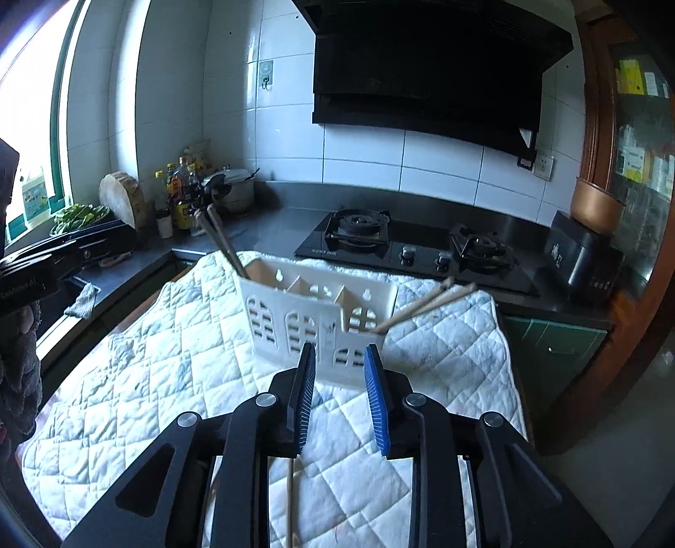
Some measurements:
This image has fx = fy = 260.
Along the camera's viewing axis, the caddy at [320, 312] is 0.28 metres out.
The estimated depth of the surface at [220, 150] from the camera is 1.06 metres.
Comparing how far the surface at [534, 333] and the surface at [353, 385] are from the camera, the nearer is the surface at [353, 385].
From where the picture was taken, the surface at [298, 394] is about 0.08 metres away.
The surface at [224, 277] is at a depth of 0.57 metres.
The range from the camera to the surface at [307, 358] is 0.11 metres.
